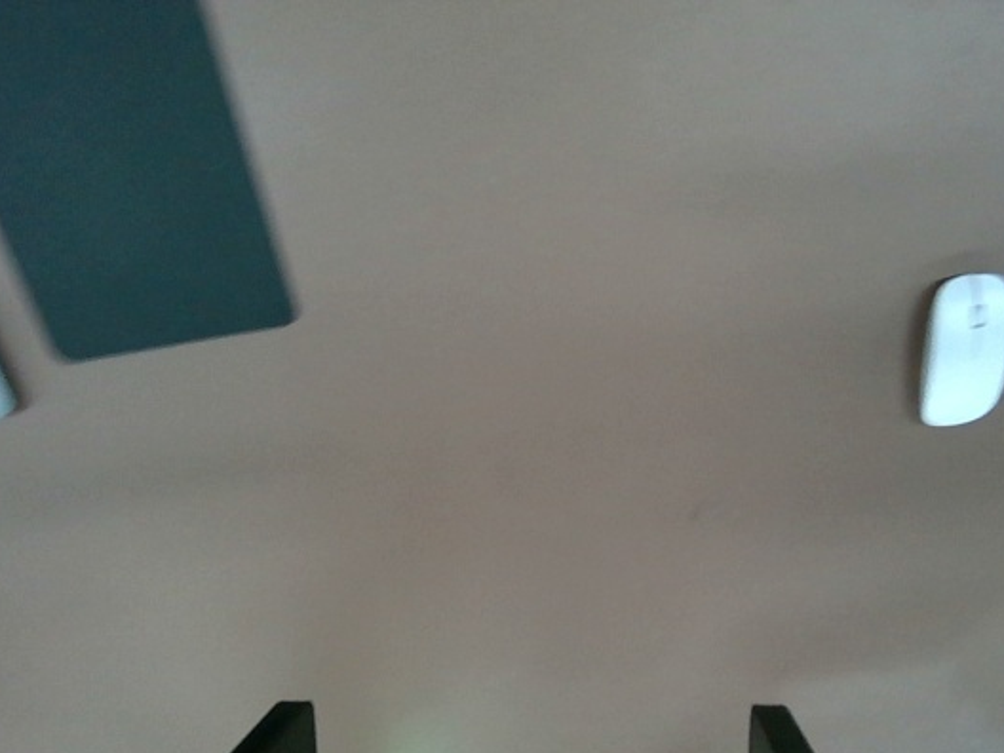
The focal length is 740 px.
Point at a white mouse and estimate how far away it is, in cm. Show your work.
Location: (972, 328)
Endpoints: (962, 422), (975, 274)
Size in the image = sqrt((975 - 962)^2 + (422 - 274)^2) = 149 px
Physical size ≈ 10.8 cm
Depth = focal length * physical size / size in the image = 740 * 10.8 / 149 = 53.6 cm
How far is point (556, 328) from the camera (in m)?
0.507
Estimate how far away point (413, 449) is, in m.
0.533
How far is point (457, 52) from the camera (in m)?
0.433
